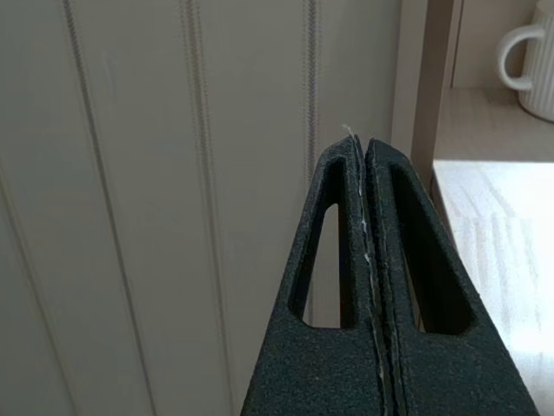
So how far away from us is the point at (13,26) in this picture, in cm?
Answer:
54.3 cm
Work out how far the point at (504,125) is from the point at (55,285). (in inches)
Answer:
20.7 in
